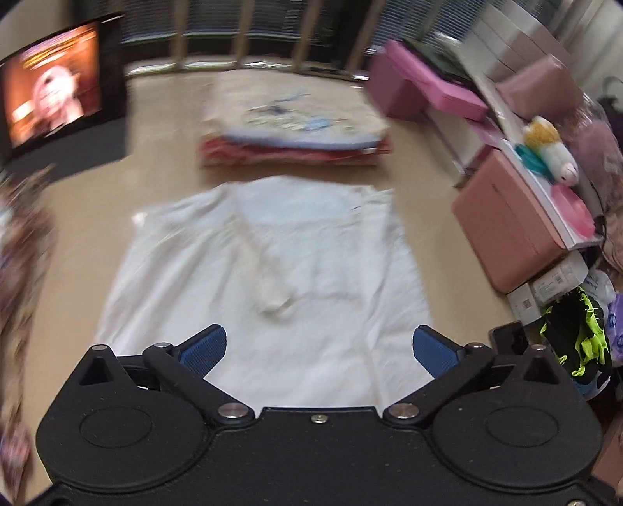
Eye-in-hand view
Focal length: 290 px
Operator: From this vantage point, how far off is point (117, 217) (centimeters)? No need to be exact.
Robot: about 28 cm
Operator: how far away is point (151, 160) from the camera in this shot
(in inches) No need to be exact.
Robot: about 13 in
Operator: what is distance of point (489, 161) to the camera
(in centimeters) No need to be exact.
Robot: about 35 cm
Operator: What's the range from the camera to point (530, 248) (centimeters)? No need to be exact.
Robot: about 31 cm
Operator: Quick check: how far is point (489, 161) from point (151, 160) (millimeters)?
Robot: about 480 mm
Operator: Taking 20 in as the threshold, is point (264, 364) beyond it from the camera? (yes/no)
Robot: no
